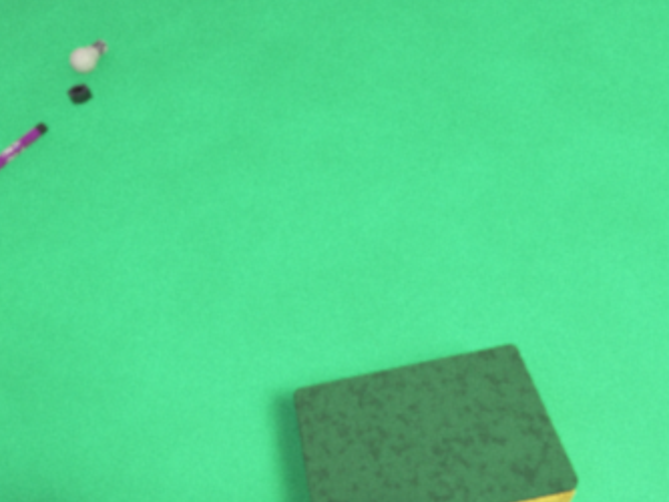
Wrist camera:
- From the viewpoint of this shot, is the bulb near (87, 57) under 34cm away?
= no
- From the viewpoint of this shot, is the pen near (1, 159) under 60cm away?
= yes
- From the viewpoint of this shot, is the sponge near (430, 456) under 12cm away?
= no
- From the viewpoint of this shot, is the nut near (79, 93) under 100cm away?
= yes
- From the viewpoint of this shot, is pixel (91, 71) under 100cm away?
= yes
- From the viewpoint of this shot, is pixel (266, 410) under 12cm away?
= no
